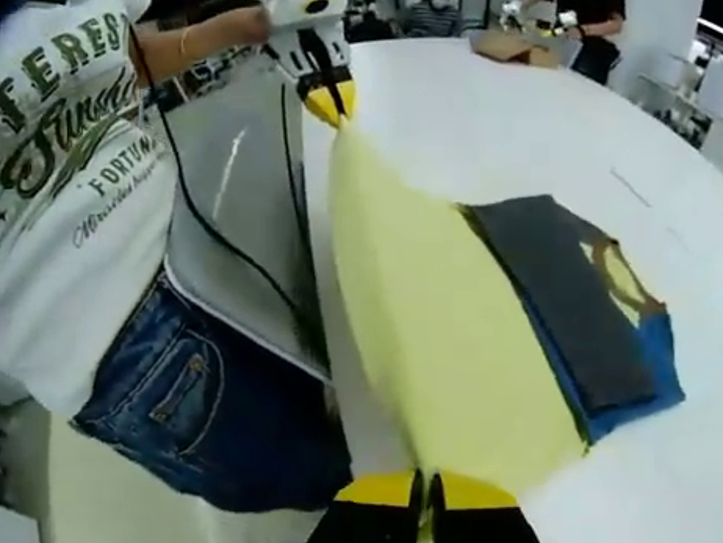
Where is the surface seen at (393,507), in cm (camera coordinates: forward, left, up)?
(7.5, -0.6, -6.5)

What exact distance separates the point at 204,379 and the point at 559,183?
1.828ft

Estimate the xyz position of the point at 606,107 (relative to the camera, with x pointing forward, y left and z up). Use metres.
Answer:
(0.749, -0.729, 0.564)

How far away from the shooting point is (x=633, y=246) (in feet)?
1.19

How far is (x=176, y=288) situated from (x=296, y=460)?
0.25 m

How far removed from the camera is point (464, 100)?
72.8 centimetres

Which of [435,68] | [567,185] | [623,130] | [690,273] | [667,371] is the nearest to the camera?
[667,371]

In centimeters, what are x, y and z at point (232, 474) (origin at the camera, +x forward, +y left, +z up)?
(28.6, 14.7, -20.5)

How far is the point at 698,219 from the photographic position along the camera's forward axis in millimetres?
390

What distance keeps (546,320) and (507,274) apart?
0.07 metres

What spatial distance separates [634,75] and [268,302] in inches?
123.47

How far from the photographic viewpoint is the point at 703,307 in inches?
10.85

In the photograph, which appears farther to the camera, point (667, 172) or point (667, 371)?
point (667, 172)

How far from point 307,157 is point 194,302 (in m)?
0.42

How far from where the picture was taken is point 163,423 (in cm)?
21.6

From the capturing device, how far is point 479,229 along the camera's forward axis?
0.39 meters

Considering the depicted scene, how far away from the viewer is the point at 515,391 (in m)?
0.23

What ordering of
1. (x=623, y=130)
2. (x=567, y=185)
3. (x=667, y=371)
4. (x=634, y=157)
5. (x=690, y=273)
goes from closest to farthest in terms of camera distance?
(x=667, y=371) < (x=690, y=273) < (x=567, y=185) < (x=634, y=157) < (x=623, y=130)

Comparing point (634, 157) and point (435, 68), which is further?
point (435, 68)

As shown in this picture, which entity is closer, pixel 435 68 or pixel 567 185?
pixel 567 185

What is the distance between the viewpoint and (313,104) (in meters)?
0.29

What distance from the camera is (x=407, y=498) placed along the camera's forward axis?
0.08m

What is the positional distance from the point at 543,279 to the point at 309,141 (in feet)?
1.70
